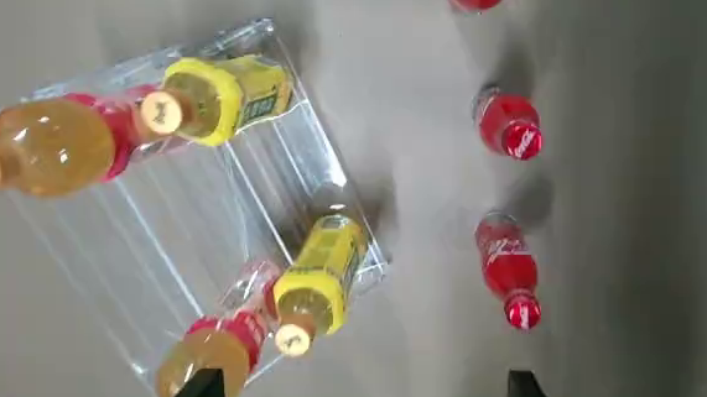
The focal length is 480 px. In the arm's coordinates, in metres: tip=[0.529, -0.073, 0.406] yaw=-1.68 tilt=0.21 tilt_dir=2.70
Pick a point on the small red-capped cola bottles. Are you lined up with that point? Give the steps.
Small red-capped cola bottles: pixel (507, 260)
Spot straight below the gripper: (418, 152)
Offset right in the picture ≈ 0.089 m
Offset up in the picture ≈ -0.081 m
Picture right, in the arm's axes = (cos(yaw), sin(yaw)) = (cos(-1.68), sin(-1.68)) = (-0.109, -0.994)
Picture up, in the arm's axes = (-sin(yaw), cos(yaw)) = (0.994, -0.109)
Move = offset right × picture right + offset up × picture up = 0.089 × (-0.109, -0.994) + (-0.081) × (0.994, -0.109) = (-0.090, -0.080) m
Target = tip + move = (0.529, -0.073) + (-0.090, -0.080) = (0.439, -0.153) m
Length of the move = √((-0.090)² + (-0.080)²) = 0.120 m
Lined up (within 0.02 m)? 0.120 ≥ 0.02, so no
